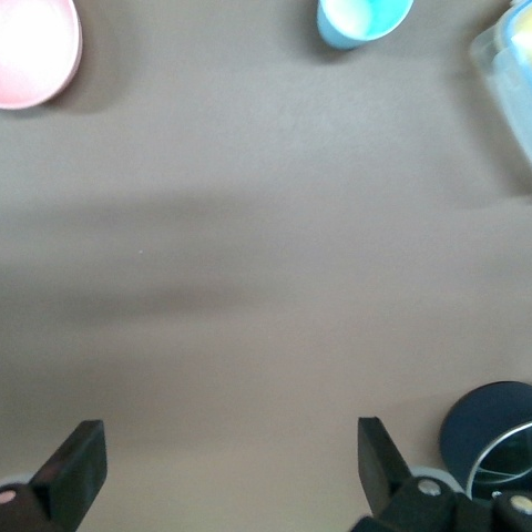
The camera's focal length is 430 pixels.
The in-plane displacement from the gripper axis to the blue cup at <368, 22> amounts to 11.5 cm right and 26.3 cm up.
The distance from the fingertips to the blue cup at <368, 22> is 39.6 cm.
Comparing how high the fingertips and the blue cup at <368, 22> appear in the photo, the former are lower.
